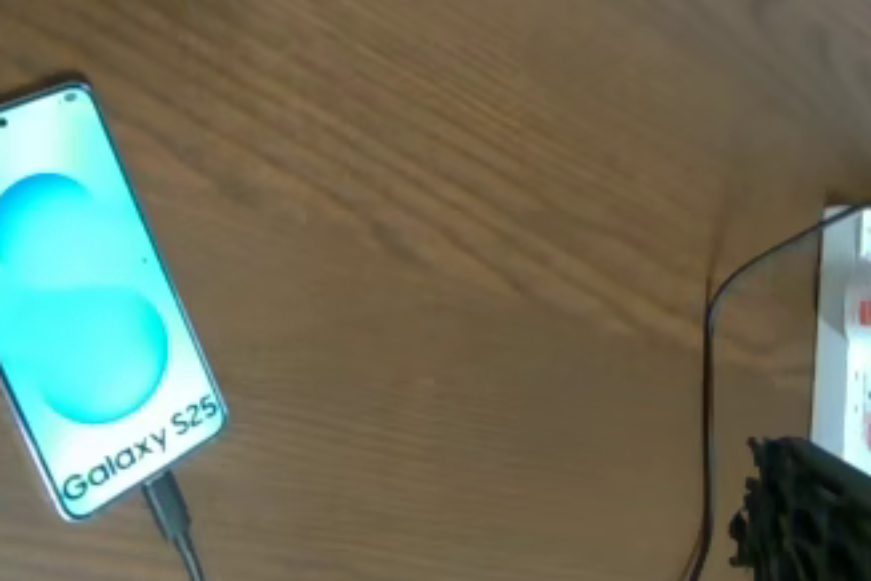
<question>gripper has to go right for the phone near (14, 169)?
1: Yes
2: No</question>
<answer>2: No</answer>
<question>In the approach direction, what's the distance between the fingertips and the phone near (14, 169)?
1: 101 mm
2: 199 mm
3: 393 mm</question>
<answer>2: 199 mm</answer>
